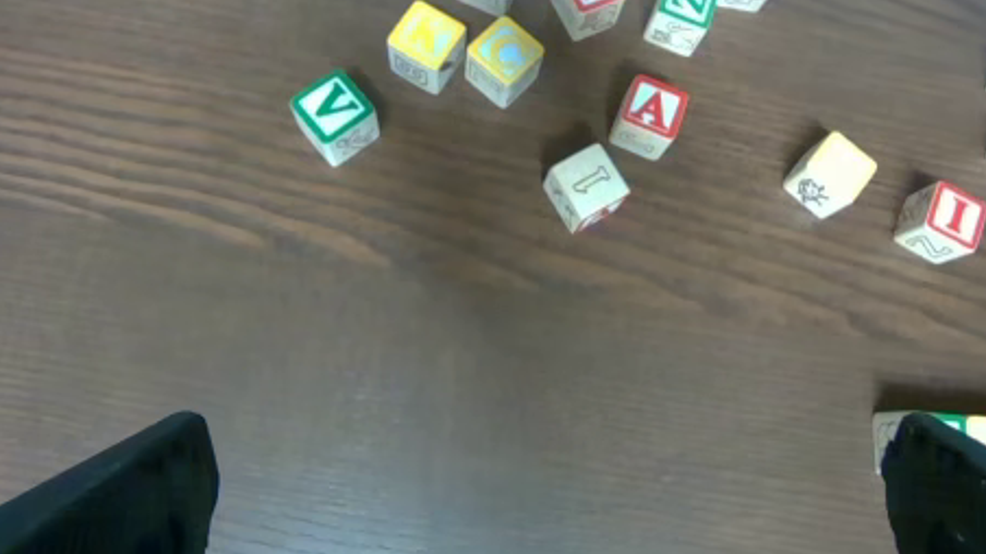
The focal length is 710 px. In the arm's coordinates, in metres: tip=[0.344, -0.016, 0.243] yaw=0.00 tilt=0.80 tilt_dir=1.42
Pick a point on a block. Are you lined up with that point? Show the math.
Block: at (585, 184)
Going straight down, the gripper lands at: (458, 451)
Error right in the image: about 0.054 m
Error up in the image: about 0.123 m
Image right, in the arm's axes = (cos(yaw), sin(yaw)) = (cos(0.00), sin(0.00)) = (1.000, 0.000)
Image up, in the arm's axes = (-sin(yaw), cos(yaw)) = (0.000, 1.000)
Move = error right * image right + error up * image up = 0.054 * (1.000, 0.000) + 0.123 * (0.000, 1.000) = (0.054, 0.123) m
Goal = tip + move = (0.344, -0.016) + (0.054, 0.123) = (0.398, 0.107) m
Distance to move = sqrt(0.054^2 + 0.123^2) = 0.134 m
Lined up (within 0.02 m)? 0.134 >= 0.02, so no
